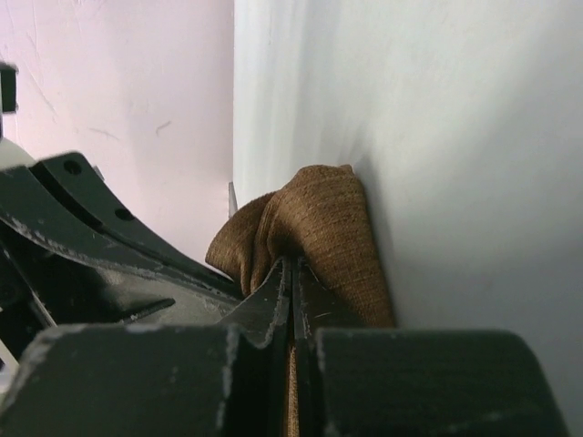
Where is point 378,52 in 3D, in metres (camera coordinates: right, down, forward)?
(0.031, -0.060, 0.128)

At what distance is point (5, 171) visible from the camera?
14.2cm

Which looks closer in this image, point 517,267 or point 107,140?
point 517,267

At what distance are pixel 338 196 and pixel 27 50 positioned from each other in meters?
0.548

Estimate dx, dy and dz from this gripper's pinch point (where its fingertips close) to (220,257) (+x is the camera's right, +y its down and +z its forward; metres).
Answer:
(-0.031, 0.001, 0.006)

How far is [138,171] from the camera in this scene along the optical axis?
2.067ft

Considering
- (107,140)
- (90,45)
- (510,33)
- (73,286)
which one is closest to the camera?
(510,33)

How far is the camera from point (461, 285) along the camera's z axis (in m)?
0.096

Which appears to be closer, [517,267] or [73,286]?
[517,267]

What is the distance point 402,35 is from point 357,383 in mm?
114

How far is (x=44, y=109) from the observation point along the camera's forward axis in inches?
20.53

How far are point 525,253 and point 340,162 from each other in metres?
0.104

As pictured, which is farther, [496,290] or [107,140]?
[107,140]

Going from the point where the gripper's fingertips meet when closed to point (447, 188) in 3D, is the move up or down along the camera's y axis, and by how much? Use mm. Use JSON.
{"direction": "up", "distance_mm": 25}

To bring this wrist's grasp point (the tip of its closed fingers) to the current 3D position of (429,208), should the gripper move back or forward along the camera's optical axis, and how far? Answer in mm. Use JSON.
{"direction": "back", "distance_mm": 41}

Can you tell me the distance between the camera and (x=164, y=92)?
1.791ft

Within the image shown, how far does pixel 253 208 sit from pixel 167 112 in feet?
1.584

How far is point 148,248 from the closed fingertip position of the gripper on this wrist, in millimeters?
64

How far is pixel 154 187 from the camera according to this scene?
0.660m

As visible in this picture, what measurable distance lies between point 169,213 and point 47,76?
30.6cm

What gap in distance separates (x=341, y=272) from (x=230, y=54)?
0.498 metres

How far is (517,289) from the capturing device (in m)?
0.078

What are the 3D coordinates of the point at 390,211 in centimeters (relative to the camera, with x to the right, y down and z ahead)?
(3.5, -0.2, 13.0)

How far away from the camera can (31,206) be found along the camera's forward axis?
140 mm

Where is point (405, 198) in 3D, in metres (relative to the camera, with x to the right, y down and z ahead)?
(0.038, -0.006, 0.120)

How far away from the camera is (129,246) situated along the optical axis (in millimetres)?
155

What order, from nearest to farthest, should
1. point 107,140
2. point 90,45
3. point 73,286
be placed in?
point 73,286
point 90,45
point 107,140
